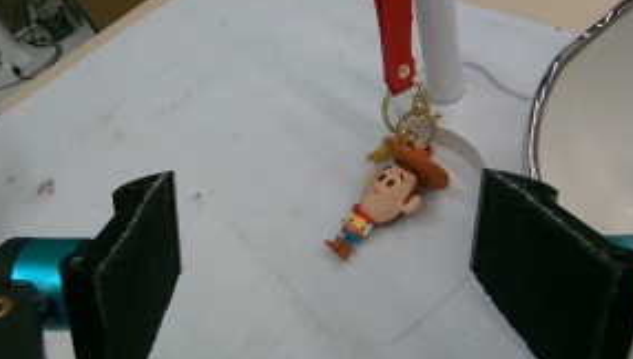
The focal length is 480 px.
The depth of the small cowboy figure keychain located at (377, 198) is 25.1 centimetres.
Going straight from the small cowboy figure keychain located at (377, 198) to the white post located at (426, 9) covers 9.8 centimetres.
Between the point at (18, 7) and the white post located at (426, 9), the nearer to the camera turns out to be the white post located at (426, 9).
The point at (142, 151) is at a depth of 37.2 centimetres.
